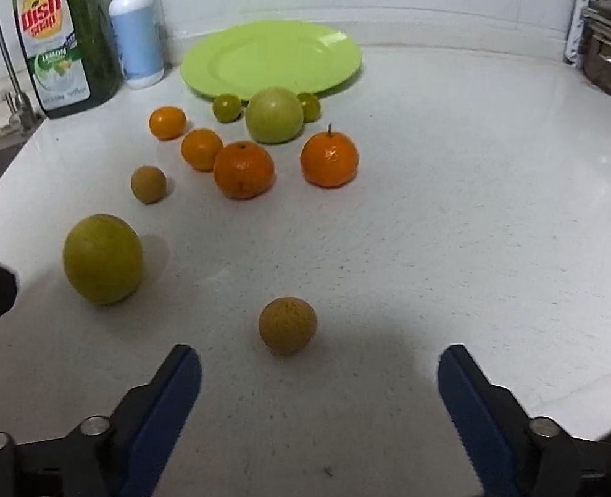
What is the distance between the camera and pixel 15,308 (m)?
Roughly 0.202 metres.

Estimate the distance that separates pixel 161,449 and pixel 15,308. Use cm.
About 20.6 centimetres, straight-line.

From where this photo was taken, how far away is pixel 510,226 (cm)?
That's 24.0 centimetres.

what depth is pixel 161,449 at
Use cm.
Around 7.8 centimetres.

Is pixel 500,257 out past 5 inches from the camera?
yes

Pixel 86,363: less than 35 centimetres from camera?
yes

